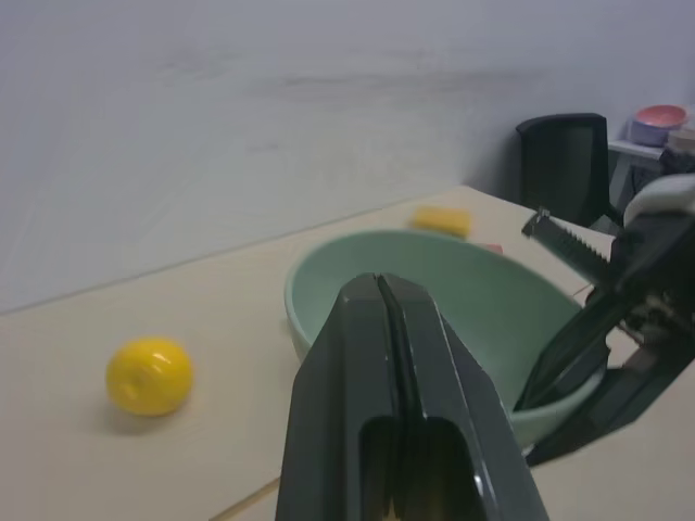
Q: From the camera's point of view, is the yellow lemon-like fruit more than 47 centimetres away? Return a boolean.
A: false
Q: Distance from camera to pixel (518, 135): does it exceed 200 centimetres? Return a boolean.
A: false
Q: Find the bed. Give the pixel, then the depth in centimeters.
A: I can't find the bed in this picture.
